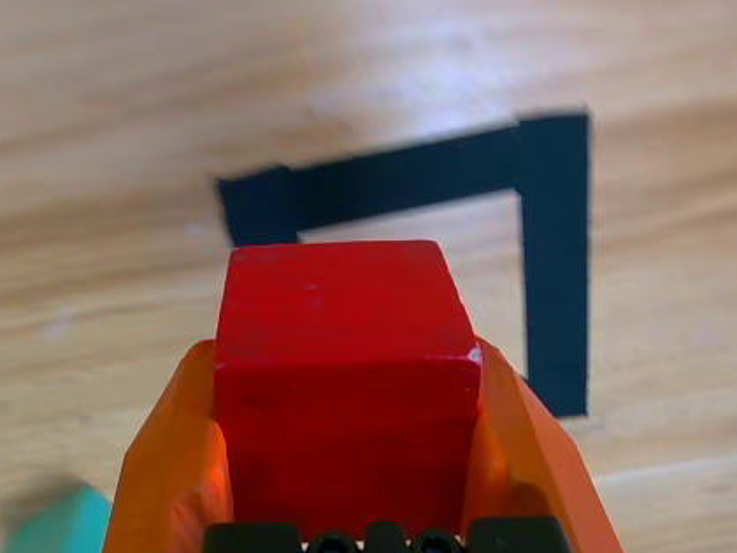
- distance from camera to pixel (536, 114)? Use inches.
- 7.6 inches
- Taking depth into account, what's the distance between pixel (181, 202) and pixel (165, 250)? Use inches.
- 0.6 inches
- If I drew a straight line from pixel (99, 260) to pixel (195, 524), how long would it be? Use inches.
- 4.8 inches
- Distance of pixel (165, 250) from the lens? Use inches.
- 7.8 inches
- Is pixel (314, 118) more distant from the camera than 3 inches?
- yes
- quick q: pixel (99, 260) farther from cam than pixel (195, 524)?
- yes
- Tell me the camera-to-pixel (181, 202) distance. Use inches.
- 7.6 inches
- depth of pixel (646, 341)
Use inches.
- 8.9 inches
